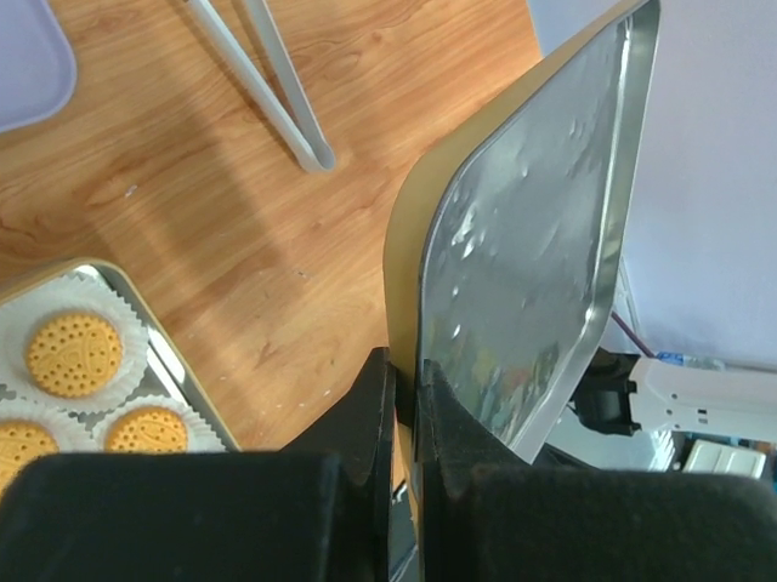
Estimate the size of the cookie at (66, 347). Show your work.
Actual size ≈ 4.7 cm
Edge pixels: (43, 324), (103, 384)
Apparent size = √((103 - 43)² + (384 - 324)²) = 85 px
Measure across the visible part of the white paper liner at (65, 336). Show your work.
Actual size ≈ 7.3 cm
Edge pixels: (46, 404), (82, 279)
Apparent size = √((82 - 46)² + (404 - 279)²) = 130 px
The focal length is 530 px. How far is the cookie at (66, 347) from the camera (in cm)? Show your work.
Distance = focal length · actual size / apparent size = 530 · 4.7 / 85 = 29.3 cm
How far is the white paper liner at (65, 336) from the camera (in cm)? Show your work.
Distance = focal length · actual size / apparent size = 530 · 7.3 / 130 = 29.8 cm
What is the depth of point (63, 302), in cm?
29.1
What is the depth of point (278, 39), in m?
0.379
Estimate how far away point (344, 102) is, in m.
0.444
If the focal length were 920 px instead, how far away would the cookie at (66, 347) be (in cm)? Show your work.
Distance = focal length · actual size / apparent size = 920 · 4.7 / 85 = 50.9 cm
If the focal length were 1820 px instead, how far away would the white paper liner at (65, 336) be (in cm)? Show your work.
Distance = focal length · actual size / apparent size = 1820 · 7.3 / 130 = 102.2 cm
